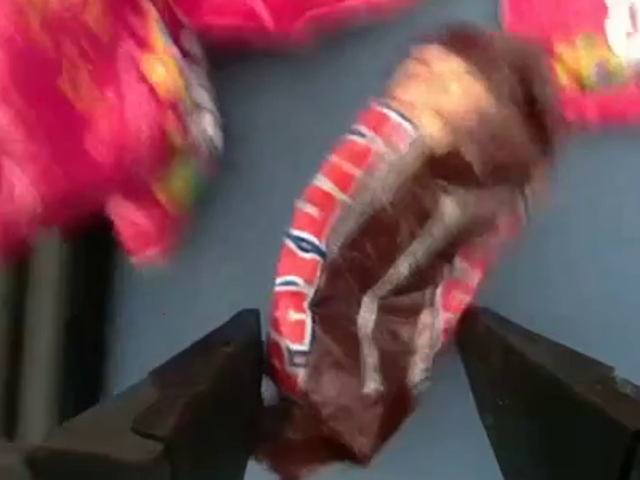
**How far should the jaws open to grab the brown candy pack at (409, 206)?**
3.6 centimetres.

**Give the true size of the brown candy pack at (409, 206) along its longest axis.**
8.6 centimetres.

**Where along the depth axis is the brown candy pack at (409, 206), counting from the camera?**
8.8 centimetres.

